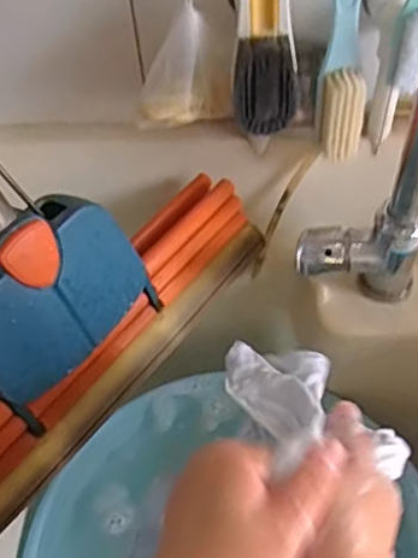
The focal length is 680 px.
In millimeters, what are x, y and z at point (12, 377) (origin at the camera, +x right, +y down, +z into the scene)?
(-135, 68, 472)

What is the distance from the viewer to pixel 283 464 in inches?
13.07

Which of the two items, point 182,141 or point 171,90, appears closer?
point 171,90

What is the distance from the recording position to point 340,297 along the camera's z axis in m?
0.611

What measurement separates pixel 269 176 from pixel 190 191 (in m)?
0.075

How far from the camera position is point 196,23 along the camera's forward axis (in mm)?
491

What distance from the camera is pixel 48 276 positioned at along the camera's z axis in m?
0.467

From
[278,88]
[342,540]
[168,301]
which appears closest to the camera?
[342,540]

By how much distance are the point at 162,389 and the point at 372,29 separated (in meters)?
0.377

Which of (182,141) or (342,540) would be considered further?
(182,141)

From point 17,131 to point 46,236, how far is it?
0.206 meters

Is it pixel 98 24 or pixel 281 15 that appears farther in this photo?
pixel 98 24

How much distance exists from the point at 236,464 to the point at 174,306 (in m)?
0.257

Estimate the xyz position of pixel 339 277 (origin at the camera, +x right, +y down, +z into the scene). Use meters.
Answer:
(0.118, -0.001, 0.616)

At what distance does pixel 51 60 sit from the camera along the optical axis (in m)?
0.609

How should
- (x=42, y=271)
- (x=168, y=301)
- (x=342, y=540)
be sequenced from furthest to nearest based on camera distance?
(x=168, y=301)
(x=42, y=271)
(x=342, y=540)

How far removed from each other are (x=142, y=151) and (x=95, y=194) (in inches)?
2.37

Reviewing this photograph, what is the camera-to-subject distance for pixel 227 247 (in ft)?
1.958

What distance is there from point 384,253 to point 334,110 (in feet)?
0.404

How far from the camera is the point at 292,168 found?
61.0cm

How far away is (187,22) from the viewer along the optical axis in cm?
48.9

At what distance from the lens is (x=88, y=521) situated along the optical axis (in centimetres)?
61.8

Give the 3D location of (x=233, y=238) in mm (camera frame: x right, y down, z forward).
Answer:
(21, -36, 601)
